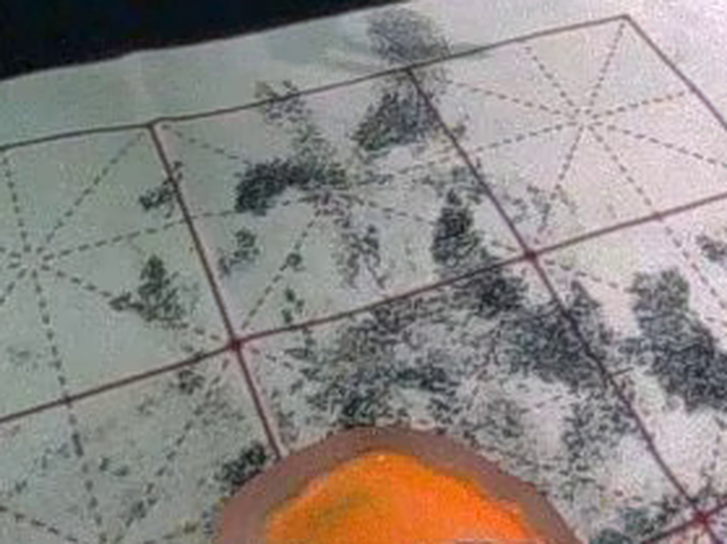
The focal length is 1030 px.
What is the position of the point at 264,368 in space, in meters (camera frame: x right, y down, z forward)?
(-0.028, 0.028, 0.299)

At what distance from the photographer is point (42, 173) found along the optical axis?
34.4 cm

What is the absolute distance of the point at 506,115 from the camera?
1.211 feet

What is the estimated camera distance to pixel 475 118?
36.8 cm

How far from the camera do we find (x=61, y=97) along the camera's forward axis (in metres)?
0.368

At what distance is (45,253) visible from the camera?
32.4 cm

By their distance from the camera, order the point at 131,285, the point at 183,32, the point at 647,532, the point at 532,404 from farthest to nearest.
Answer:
the point at 183,32
the point at 131,285
the point at 532,404
the point at 647,532

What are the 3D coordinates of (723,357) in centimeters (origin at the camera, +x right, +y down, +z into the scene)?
(10.8, 2.6, 30.4)

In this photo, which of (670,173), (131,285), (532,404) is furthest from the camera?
(670,173)

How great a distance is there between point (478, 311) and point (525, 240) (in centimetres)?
3.3

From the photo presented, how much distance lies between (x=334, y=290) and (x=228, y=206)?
0.048 meters

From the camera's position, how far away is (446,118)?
36.7cm

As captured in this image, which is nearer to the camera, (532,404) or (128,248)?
(532,404)

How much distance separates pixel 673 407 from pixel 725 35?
0.182 m

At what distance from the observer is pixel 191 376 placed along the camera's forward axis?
298mm

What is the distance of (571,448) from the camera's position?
0.284 metres

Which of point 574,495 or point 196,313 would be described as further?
point 196,313

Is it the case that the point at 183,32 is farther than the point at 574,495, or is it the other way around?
the point at 183,32

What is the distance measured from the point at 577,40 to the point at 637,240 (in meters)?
0.104

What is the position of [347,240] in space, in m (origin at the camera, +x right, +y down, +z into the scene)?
(-0.005, -0.010, 0.331)

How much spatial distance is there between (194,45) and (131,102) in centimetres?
3.8

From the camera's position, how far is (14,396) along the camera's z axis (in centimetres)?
29.3
